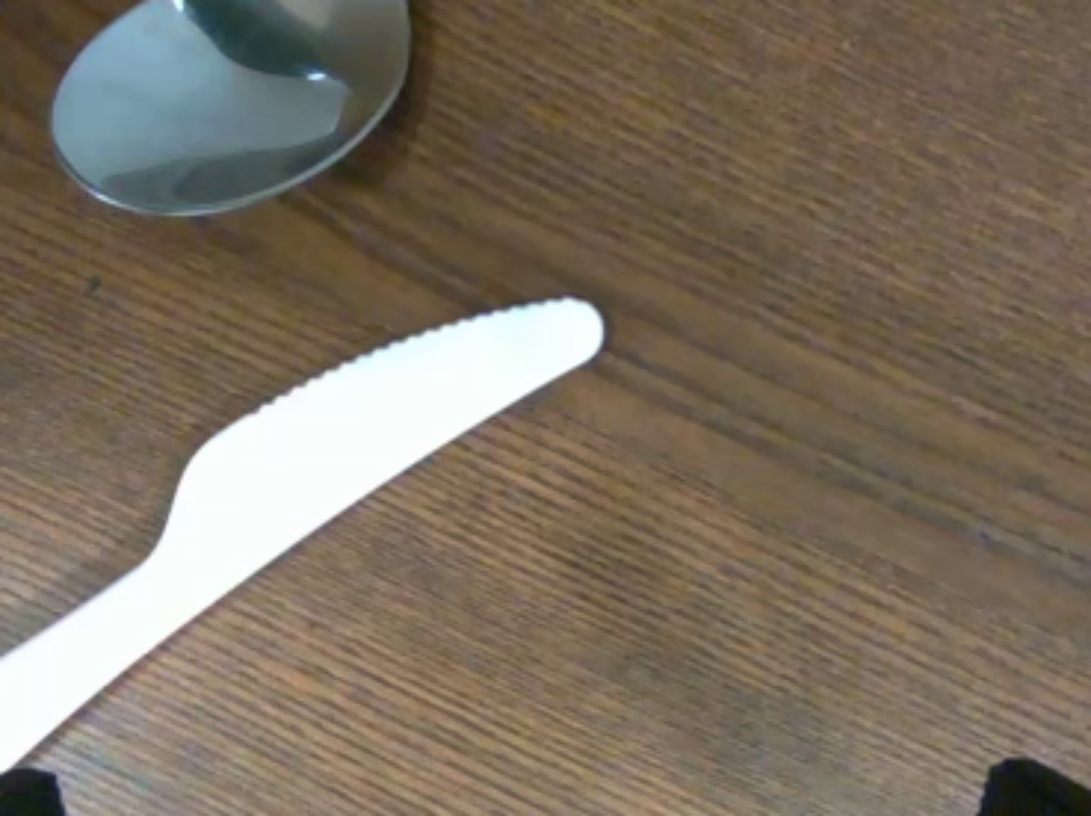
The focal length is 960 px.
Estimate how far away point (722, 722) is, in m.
0.159
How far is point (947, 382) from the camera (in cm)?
16.2
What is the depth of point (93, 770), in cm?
16.0
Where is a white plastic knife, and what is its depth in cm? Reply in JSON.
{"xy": [332, 442], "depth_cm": 16.0}
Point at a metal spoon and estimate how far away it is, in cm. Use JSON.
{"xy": [226, 90], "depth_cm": 15.0}
